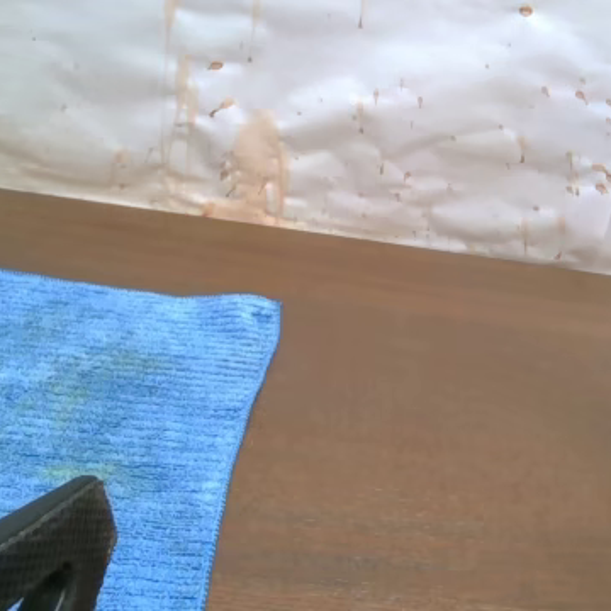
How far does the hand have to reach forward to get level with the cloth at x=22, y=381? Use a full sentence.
Depth-wise, along the approach, the cloth at x=22, y=381 lies in front of the fingers by 201 mm.
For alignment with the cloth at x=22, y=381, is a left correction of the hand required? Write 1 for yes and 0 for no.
1
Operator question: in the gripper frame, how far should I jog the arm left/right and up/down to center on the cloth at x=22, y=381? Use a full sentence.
To center the cloth at x=22, y=381 on the tool axis, the gripper moves 227 mm left and 120 mm down.
